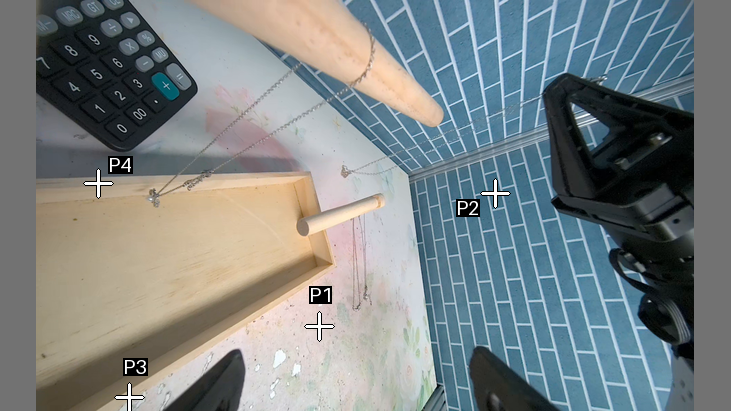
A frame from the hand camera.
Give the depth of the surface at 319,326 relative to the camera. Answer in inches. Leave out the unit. 14.8
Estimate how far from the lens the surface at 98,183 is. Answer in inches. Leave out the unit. 6.5
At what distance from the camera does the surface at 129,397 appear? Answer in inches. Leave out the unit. 6.6
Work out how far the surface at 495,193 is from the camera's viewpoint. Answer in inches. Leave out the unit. 30.6
